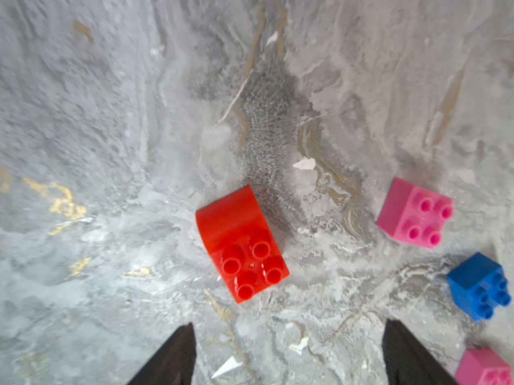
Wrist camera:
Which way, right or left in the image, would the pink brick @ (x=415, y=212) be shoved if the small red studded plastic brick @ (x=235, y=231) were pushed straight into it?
right
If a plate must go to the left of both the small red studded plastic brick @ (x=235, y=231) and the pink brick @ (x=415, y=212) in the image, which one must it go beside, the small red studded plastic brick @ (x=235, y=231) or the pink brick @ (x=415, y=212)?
the small red studded plastic brick
